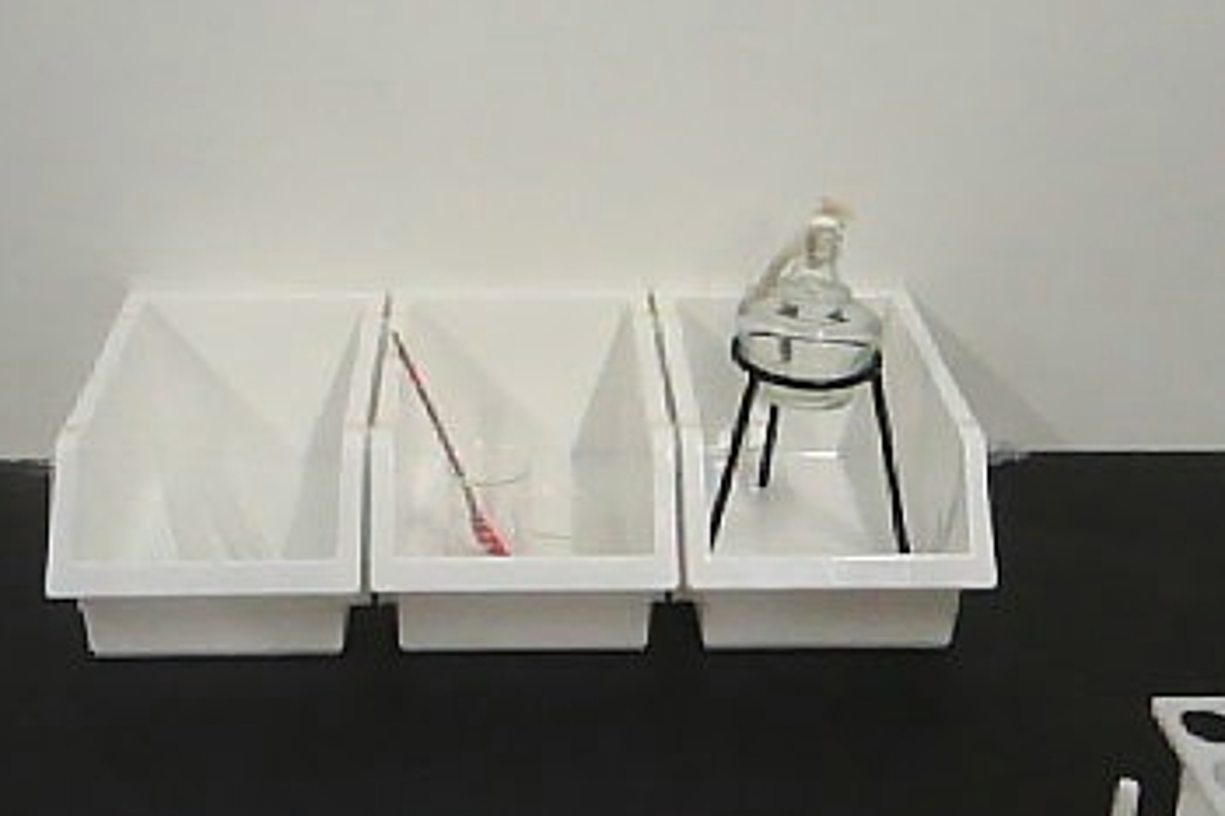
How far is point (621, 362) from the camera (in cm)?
104.1
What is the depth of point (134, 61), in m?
0.969
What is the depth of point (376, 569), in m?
0.855
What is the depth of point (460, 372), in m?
1.048
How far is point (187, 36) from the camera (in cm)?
96.6
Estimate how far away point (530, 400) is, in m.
1.053
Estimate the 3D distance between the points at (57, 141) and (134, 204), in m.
0.056
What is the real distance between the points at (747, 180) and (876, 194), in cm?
7.7
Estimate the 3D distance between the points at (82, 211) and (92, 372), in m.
0.105
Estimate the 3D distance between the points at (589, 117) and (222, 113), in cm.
21.1
